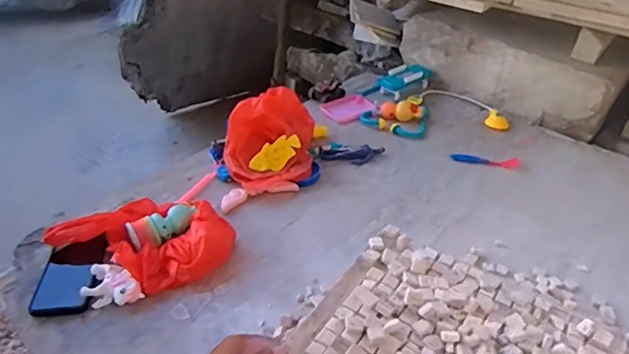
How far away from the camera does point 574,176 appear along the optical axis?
0.961 m

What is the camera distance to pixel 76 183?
1894 millimetres

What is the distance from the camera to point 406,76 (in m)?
1.250

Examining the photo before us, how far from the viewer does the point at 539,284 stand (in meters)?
0.756

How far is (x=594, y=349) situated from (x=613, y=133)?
87.0 cm

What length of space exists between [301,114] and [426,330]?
62.0cm

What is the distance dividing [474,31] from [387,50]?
36.0 cm

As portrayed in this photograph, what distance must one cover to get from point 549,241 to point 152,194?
2.202ft

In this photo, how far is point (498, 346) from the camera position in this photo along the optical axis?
0.493 meters

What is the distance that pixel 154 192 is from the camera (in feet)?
3.095

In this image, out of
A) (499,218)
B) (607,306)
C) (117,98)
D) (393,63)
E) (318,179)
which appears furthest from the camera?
(117,98)

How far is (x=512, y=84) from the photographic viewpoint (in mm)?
1185

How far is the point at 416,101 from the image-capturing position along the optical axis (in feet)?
4.014

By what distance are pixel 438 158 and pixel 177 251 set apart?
21.33 inches

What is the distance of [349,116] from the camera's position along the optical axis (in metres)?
1.191

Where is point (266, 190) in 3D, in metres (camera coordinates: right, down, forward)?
(-0.088, 0.024, 0.947)

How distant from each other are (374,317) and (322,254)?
31.4cm

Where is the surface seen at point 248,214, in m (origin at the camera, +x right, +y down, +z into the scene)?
(-0.115, 0.066, 0.907)

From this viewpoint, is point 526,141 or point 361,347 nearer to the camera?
point 361,347

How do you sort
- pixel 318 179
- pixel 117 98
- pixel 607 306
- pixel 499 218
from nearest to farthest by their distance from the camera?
pixel 607 306 → pixel 499 218 → pixel 318 179 → pixel 117 98

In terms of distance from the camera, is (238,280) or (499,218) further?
(499,218)

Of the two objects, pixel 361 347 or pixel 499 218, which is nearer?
pixel 361 347

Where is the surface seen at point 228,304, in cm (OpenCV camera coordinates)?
(-12.1, 17.9, 73.5)
